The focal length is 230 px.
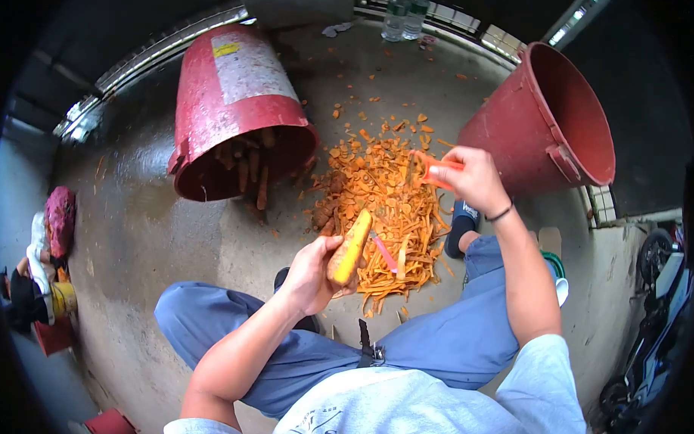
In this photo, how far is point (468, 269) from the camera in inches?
21.30

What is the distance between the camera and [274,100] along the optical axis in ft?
1.638

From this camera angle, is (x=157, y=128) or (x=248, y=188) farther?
(x=157, y=128)

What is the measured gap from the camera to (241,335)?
269 mm

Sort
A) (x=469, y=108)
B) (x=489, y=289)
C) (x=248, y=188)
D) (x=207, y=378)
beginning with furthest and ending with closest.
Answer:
(x=469, y=108) > (x=248, y=188) > (x=489, y=289) > (x=207, y=378)

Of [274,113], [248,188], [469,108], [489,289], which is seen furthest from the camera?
[469,108]

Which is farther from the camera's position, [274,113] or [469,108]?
[469,108]

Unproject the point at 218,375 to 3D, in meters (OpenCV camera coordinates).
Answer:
(-0.183, 0.224, 0.235)

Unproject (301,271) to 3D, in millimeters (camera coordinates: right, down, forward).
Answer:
(-59, 71, 293)

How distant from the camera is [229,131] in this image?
441 millimetres

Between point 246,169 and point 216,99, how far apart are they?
0.331 m

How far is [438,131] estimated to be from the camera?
84.7 centimetres

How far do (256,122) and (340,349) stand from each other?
523mm

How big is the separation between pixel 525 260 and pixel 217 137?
624 mm

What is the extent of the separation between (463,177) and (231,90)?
1.771 ft

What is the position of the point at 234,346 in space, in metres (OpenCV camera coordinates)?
(-0.156, 0.179, 0.258)

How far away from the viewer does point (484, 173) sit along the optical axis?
0.938ft

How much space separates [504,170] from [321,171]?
61.5cm

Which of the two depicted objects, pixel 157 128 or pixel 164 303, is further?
pixel 157 128

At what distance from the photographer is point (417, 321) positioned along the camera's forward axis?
17.60 inches

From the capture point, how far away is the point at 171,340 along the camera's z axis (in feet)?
0.877

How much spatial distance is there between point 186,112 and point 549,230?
54.99 inches

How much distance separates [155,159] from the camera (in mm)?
802
